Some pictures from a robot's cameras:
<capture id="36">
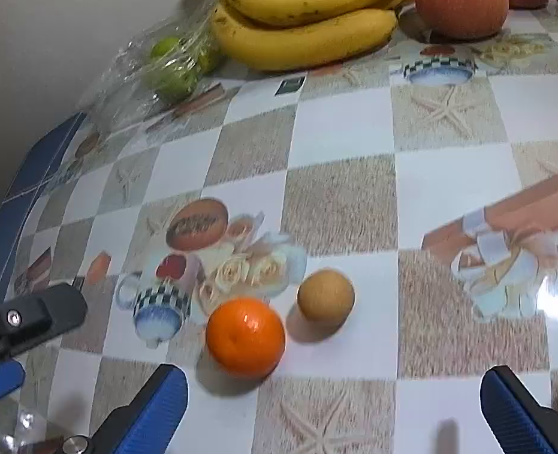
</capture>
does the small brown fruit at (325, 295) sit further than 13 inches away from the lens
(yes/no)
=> no
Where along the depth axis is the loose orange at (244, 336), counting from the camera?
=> 5.9 inches from the camera.
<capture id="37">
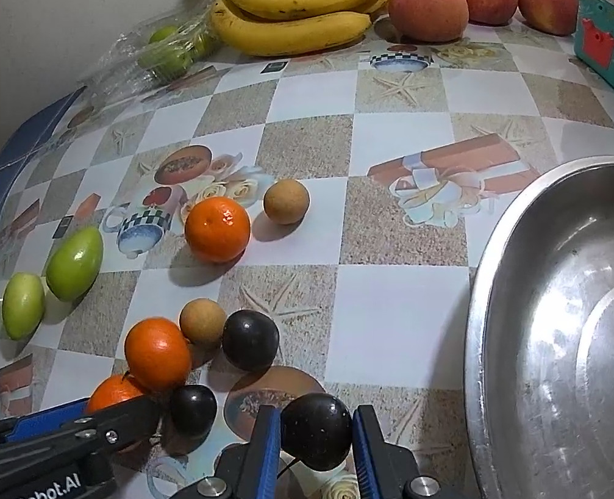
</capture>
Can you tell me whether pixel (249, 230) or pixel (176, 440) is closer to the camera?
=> Pixel (176, 440) sits closer.
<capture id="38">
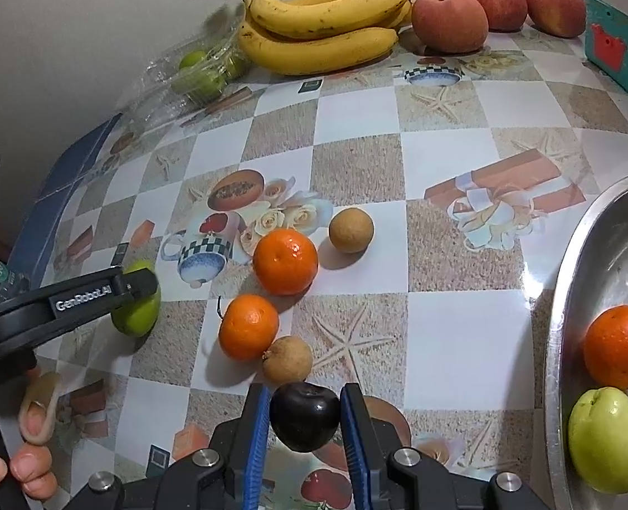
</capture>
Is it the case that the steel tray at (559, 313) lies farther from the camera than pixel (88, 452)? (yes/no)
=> no
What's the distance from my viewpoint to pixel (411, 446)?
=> Its depth is about 5.5 inches.
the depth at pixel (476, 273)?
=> Roughly 6.6 inches.
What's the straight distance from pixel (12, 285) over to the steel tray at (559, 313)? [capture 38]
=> I'd say 22.9 inches.
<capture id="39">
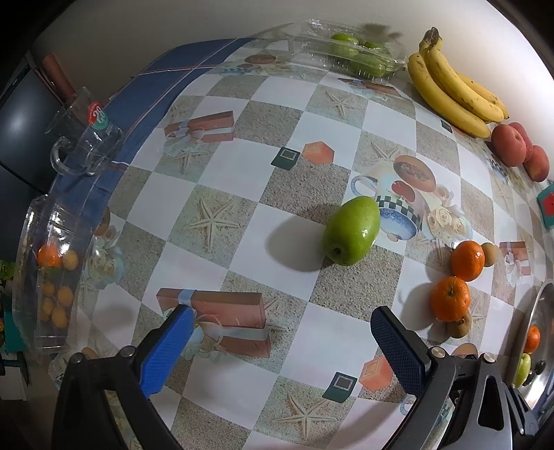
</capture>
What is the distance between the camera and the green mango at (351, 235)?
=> Around 5.2 inches.
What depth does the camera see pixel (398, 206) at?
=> 6.7 inches, roughly.
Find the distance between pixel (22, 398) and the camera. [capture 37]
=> 8.1 inches or so.
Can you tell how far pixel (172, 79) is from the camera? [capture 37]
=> It's roughly 15.1 inches from the lens.
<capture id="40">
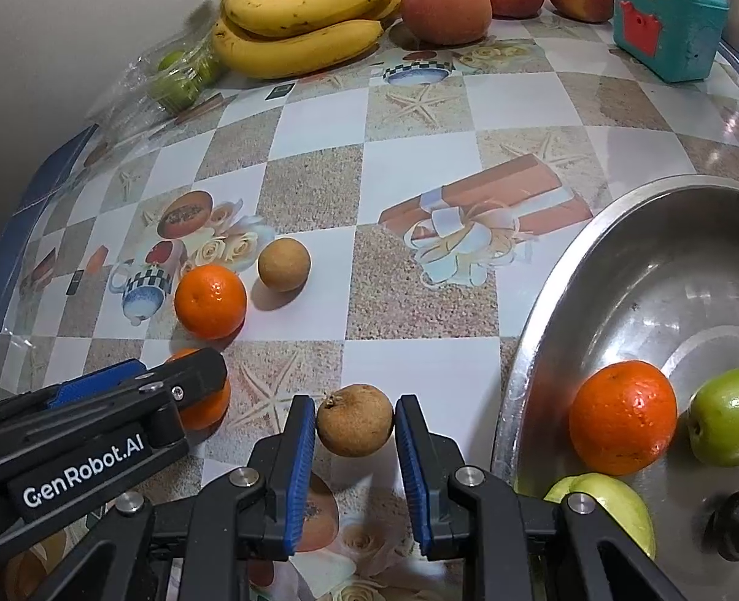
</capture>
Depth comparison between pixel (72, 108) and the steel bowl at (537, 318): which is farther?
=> Pixel (72, 108), by depth.
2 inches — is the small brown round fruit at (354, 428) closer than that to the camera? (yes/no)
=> no
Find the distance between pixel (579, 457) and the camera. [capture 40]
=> Roughly 4.4 inches.
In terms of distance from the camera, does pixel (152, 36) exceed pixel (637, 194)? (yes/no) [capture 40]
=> yes
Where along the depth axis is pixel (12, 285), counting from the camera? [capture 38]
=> Pixel (12, 285) sits about 13.6 inches away.
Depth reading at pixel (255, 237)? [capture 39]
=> 6.7 inches or so.
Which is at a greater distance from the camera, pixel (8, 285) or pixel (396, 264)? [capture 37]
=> That would be pixel (8, 285).
